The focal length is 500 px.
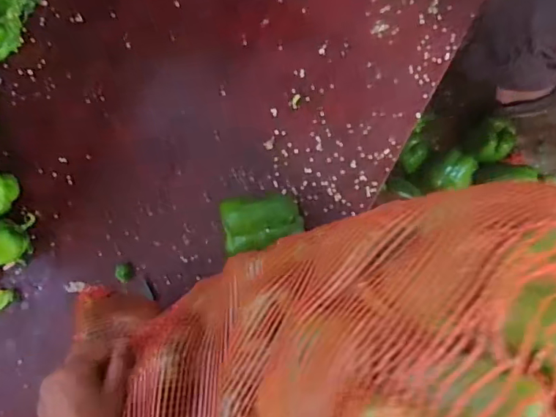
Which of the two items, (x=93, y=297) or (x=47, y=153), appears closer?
(x=93, y=297)

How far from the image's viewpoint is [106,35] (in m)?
0.754

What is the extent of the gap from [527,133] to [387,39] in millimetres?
467

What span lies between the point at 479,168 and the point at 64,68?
740 millimetres

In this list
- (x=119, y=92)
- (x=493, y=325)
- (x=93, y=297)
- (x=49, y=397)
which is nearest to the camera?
(x=493, y=325)

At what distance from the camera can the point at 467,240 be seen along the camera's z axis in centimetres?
28.1

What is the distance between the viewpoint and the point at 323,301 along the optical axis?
32.1cm

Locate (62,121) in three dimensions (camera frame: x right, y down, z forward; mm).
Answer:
(-324, -130, 761)

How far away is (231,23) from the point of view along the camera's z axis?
0.724m

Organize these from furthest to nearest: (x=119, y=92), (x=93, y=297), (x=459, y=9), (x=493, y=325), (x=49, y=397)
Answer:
(x=119, y=92), (x=459, y=9), (x=93, y=297), (x=49, y=397), (x=493, y=325)

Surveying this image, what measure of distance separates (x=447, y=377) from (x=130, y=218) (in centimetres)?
59.2

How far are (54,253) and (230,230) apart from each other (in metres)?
0.299

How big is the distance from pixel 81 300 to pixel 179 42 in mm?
388

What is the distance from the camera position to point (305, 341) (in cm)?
30.1

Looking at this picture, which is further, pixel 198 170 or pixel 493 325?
pixel 198 170

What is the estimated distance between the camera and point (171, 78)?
0.736 meters

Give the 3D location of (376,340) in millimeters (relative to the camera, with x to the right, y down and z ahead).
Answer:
(52, 70, 263)

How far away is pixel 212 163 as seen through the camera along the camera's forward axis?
0.719 m

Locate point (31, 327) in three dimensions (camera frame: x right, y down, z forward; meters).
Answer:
(-0.375, 0.181, 0.761)

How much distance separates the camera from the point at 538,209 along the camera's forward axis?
29.7cm

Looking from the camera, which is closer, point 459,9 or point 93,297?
point 93,297

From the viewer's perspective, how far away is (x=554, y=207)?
0.297 m

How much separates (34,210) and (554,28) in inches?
30.39
